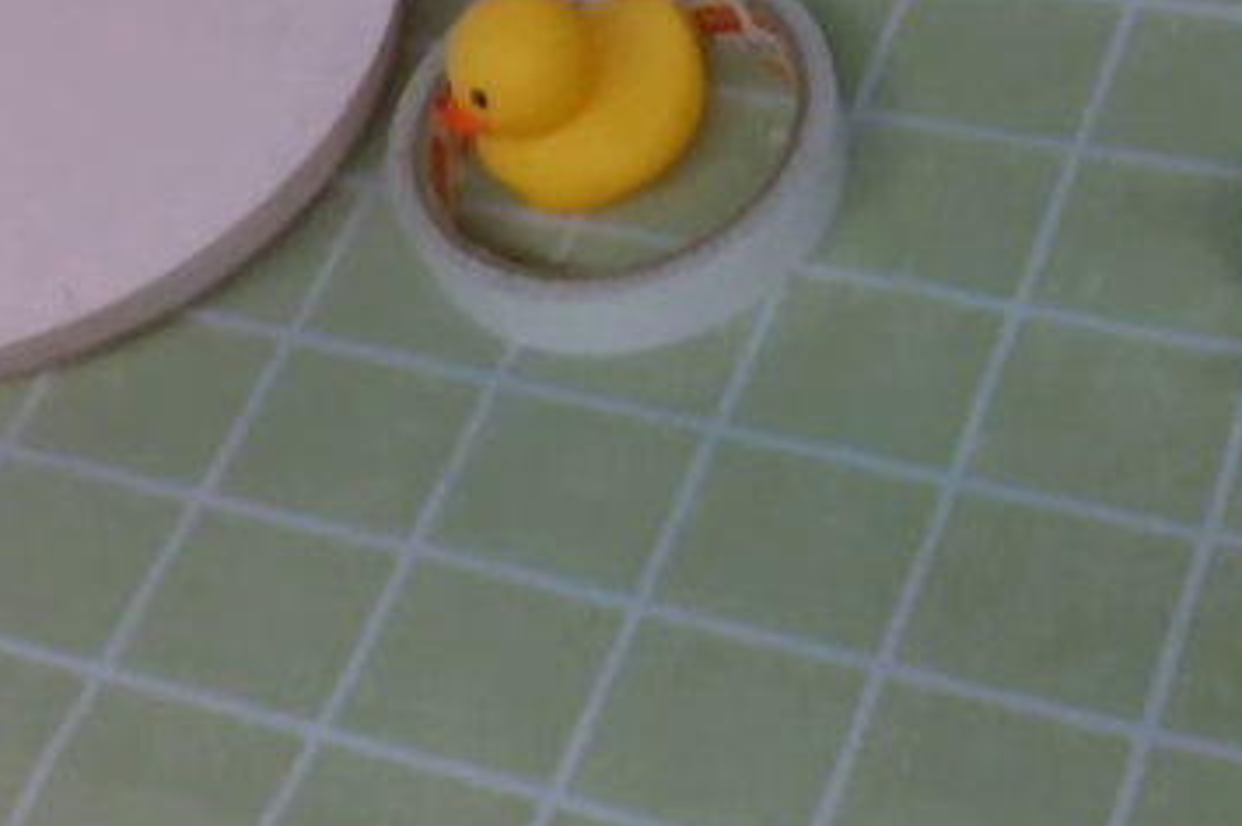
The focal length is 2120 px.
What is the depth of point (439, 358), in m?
0.417
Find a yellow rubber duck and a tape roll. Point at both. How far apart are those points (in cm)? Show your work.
Yellow rubber duck: at (575, 103), depth ≈ 40.4 cm
Tape roll: at (669, 299), depth ≈ 40.3 cm
Gap across the image ≈ 4.1 cm
Depth gap = 40.4 − 40.3 = 0.1 cm
Straight-line distance = √(gap across the image² + depth gap²) = √(4.1² + 0.1²) = 4.1 cm
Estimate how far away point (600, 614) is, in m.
0.385
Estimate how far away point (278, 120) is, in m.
0.451
